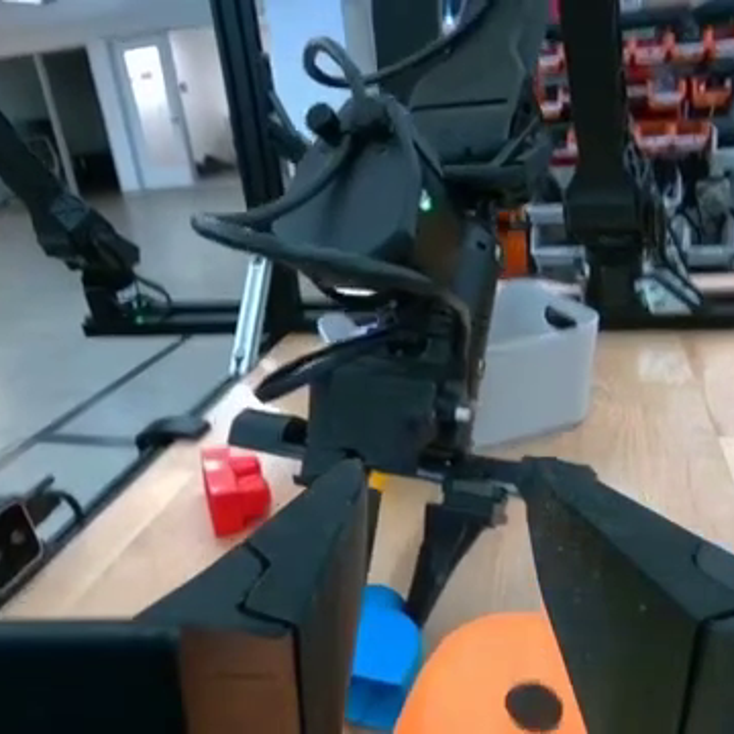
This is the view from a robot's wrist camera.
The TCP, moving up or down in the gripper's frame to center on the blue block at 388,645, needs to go 0.157 m down.
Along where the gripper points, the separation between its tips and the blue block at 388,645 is 0.130 m.
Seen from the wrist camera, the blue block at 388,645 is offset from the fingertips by 0.007 m to the left.
